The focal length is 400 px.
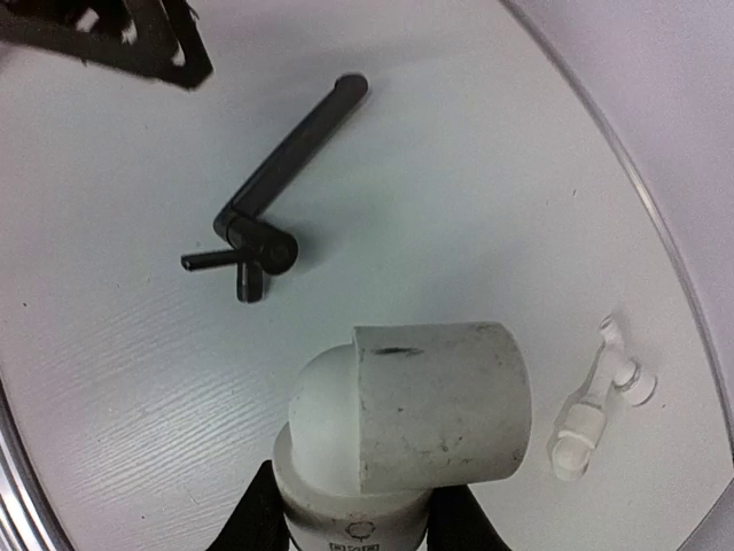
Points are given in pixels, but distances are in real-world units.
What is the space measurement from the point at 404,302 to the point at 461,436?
260mm

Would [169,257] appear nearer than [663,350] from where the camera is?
Yes

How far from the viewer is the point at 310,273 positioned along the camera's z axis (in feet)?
1.04

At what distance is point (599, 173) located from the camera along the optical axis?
0.38 meters

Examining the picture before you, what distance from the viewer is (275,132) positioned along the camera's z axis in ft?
1.11

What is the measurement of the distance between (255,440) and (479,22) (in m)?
0.52

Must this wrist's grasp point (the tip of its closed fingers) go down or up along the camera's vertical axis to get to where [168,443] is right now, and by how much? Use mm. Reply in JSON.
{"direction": "down", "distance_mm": 83}

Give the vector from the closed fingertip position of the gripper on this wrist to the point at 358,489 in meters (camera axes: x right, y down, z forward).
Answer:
(-0.002, -0.013, -0.029)

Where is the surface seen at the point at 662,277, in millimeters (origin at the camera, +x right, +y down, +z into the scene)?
(349, 1, 363)

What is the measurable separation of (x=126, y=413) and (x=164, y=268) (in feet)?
0.41

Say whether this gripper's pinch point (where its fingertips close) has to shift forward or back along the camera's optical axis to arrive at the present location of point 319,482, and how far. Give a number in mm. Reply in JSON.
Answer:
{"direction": "back", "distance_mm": 28}

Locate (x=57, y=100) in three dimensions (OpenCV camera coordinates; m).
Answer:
(-0.337, -0.197, 0.323)

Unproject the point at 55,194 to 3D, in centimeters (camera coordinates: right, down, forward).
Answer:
(-29.6, -8.0, 30.2)

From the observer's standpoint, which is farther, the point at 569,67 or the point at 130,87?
the point at 569,67

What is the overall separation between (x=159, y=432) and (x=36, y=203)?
0.26 metres

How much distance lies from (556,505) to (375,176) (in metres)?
0.35

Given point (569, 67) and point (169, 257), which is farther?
point (569, 67)

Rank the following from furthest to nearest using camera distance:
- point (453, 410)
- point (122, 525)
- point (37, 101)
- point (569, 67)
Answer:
1. point (569, 67)
2. point (37, 101)
3. point (122, 525)
4. point (453, 410)

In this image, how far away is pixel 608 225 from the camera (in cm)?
36.6

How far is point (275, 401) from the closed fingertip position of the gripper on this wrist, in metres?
0.21

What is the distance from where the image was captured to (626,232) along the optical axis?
368 millimetres

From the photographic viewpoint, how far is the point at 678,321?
355 millimetres

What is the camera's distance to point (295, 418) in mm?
69

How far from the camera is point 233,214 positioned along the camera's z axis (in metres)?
0.29

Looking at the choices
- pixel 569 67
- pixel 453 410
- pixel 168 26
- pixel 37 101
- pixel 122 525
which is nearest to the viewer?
pixel 453 410

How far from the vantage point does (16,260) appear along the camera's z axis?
283 mm

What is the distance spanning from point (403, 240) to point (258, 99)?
19.4 cm
